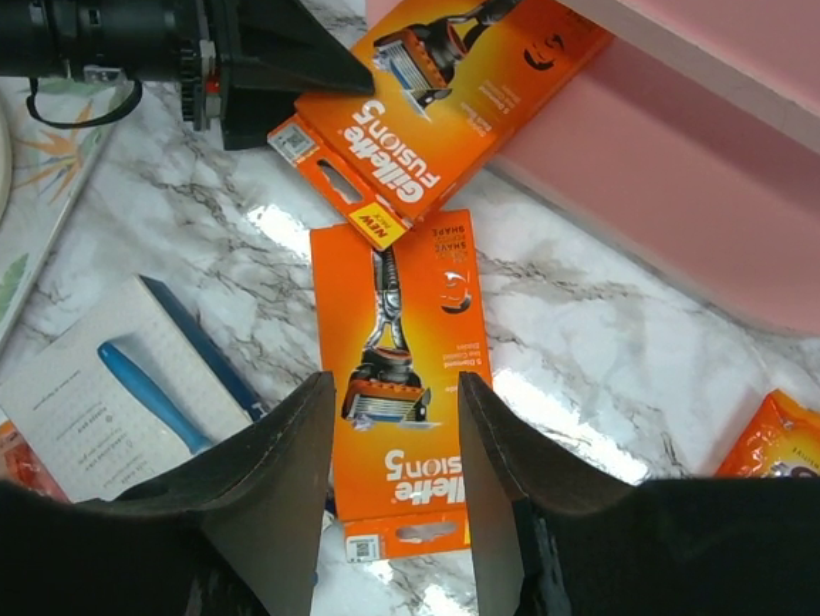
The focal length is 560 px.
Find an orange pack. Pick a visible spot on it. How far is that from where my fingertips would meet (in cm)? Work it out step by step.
Where the fingertips would meet: pixel (394, 385), depth ~ 14.9 cm
Orange pack: pixel (472, 53), depth ~ 31.8 cm
Forward = object depth - fingertip depth = 31.8 - 14.9 = 16.9 cm
Right of the fingertips ~ 3.8 cm
Down from the fingertips ~ -16.7 cm
Total distance = sqrt(forward**2 + right**2 + down**2) = sqrt(16.9**2 + 3.8**2 + (-16.7)**2) = 24.1 cm
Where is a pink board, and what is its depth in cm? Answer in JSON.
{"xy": [756, 224], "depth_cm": 32.8}
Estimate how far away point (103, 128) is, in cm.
37.7
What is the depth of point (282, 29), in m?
0.29
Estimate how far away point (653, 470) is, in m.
0.34
